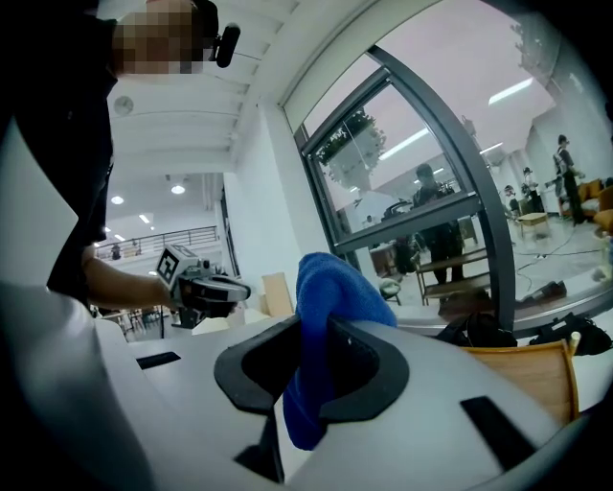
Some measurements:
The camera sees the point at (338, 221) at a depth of 1.026 m.
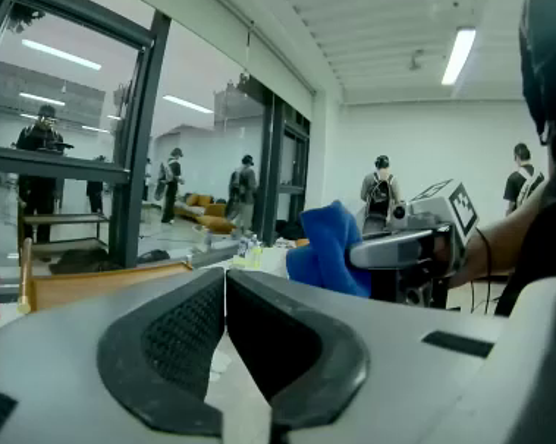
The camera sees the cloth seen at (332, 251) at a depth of 0.220 m.
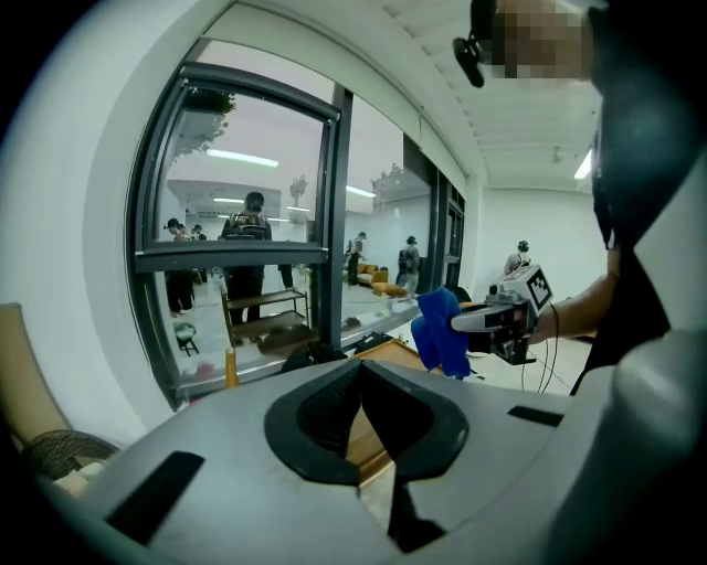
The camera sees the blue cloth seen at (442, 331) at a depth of 0.228 m.
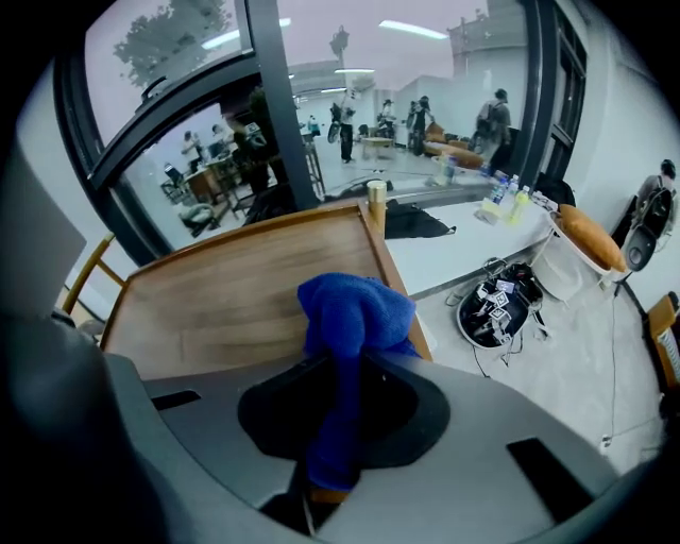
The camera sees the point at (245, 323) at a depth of 0.140 m.
